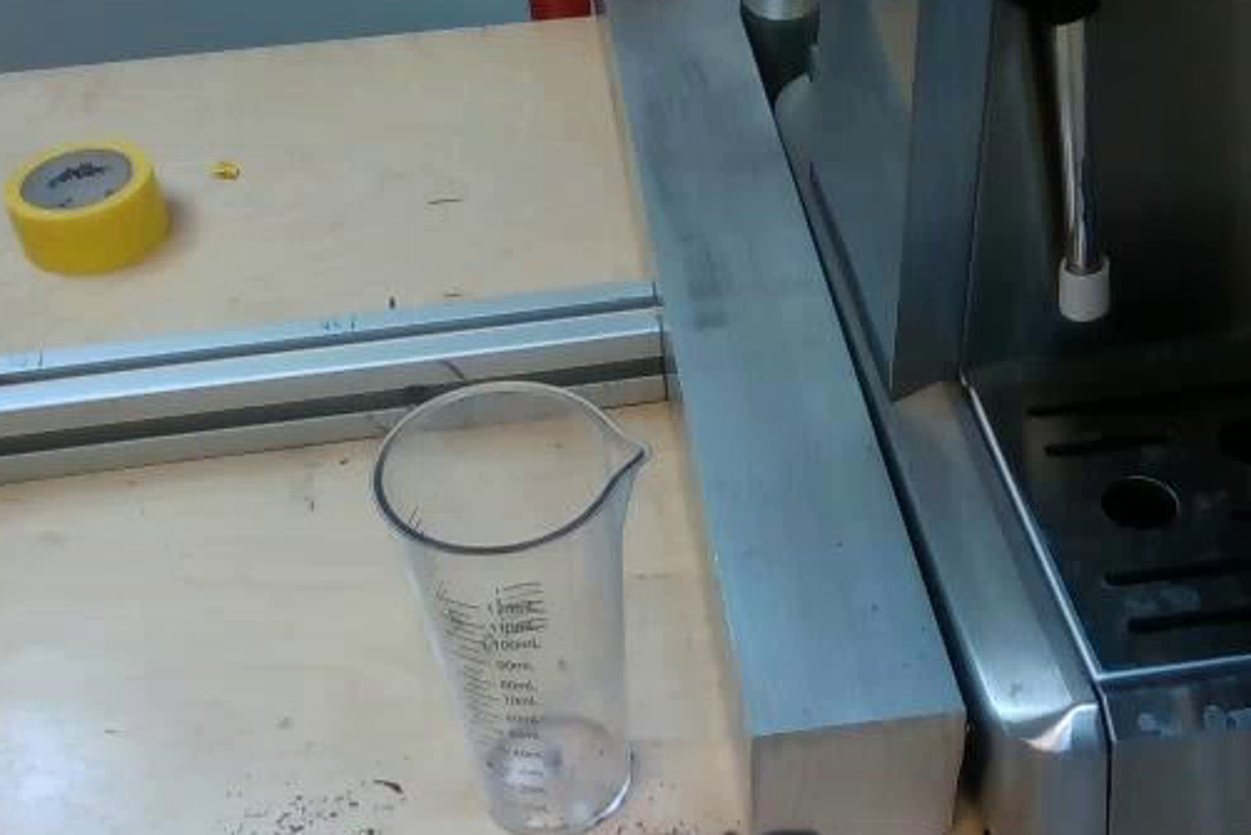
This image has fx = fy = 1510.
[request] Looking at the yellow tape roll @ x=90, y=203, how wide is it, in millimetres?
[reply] Around 53 millimetres, I'd say.
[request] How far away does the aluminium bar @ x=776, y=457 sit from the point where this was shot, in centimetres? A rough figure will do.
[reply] Approximately 41 centimetres.
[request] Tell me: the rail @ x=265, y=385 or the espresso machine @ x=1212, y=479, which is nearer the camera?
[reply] Looks like the espresso machine.
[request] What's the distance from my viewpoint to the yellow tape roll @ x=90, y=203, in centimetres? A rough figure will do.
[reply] Roughly 56 centimetres from the viewpoint.
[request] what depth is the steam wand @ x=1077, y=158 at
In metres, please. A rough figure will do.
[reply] The depth is 0.37 metres.
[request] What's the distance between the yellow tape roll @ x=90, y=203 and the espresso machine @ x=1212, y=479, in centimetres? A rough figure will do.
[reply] About 41 centimetres.
